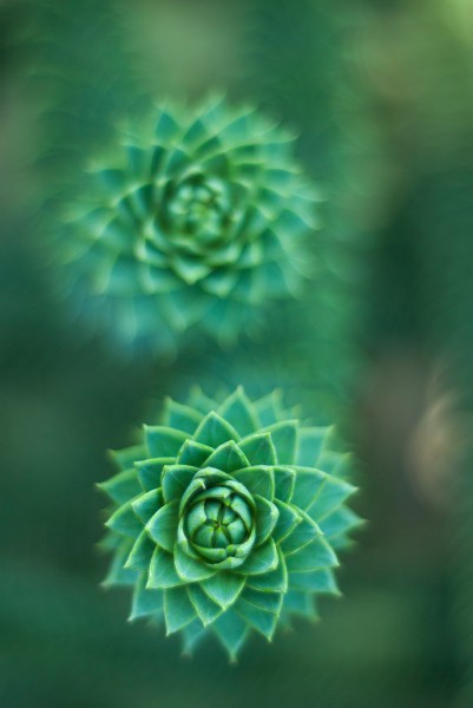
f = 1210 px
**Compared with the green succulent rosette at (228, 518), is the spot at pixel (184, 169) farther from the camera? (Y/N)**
Y

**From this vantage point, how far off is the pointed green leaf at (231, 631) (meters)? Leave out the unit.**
0.367

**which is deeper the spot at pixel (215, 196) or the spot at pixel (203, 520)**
spot at pixel (215, 196)

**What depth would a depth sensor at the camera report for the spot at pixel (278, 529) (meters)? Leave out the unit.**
0.347

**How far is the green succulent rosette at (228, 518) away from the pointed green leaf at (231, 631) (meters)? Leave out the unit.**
0.043

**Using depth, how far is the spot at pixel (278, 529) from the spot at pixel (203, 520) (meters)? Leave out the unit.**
0.022

